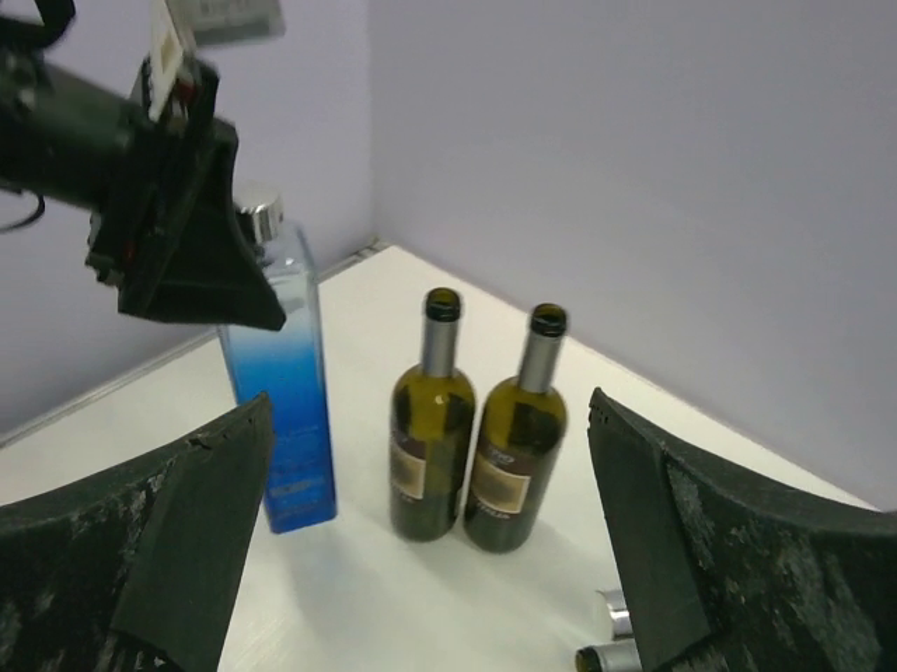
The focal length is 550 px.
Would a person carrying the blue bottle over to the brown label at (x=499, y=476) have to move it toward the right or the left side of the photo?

Right.

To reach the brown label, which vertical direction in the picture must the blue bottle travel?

Down.

